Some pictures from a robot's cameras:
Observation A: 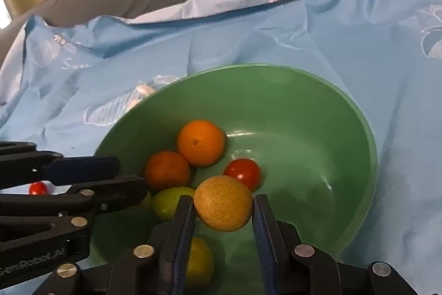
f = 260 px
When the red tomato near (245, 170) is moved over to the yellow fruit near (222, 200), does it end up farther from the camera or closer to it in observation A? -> closer
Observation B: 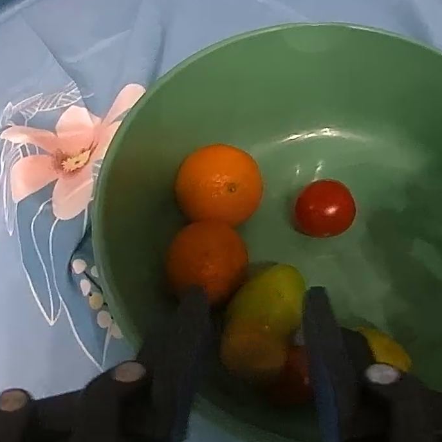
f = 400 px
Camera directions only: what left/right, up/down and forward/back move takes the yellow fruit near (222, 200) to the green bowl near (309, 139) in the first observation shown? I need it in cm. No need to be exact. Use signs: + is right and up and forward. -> [8, 2, 11]
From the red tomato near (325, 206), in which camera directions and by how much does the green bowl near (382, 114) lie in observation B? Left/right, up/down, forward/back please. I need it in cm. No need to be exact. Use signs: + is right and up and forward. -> [4, 6, 3]
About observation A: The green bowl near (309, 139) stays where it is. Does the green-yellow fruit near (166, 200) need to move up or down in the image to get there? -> up
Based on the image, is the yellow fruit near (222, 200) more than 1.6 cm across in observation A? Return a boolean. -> true
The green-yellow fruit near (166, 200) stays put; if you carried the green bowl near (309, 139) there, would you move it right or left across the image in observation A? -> left
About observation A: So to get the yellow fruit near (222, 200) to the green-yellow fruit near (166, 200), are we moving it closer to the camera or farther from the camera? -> farther
